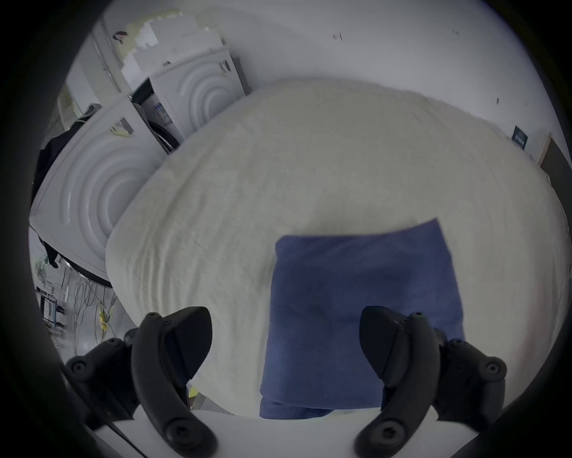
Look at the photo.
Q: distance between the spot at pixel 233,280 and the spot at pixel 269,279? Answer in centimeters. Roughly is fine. About 5 centimeters, straight-line.
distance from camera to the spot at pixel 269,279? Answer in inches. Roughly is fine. Roughly 8 inches.
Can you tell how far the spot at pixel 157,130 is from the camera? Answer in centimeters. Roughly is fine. The camera is 52 centimeters from the spot at pixel 157,130.
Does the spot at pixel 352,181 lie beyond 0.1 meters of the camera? yes
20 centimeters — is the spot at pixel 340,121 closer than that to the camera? no
